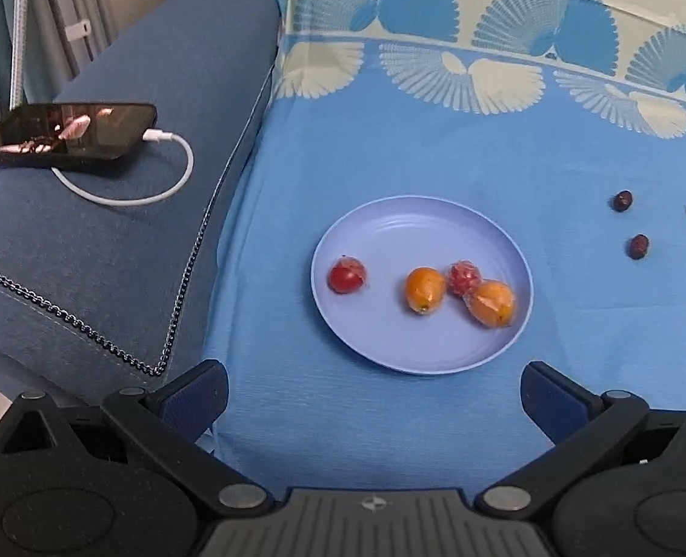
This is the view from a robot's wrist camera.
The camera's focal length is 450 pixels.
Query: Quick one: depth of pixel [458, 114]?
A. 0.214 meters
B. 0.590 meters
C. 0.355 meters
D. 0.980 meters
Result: B. 0.590 meters
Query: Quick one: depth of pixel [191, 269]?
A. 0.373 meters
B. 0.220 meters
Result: A. 0.373 meters
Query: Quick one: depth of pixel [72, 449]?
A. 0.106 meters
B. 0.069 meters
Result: B. 0.069 meters
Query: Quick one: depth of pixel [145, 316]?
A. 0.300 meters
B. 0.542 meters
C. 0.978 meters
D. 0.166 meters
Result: A. 0.300 meters
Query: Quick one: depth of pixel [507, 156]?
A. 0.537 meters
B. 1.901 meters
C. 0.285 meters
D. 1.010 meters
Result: A. 0.537 meters
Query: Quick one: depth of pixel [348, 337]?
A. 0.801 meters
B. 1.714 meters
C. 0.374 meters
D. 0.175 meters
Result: C. 0.374 meters
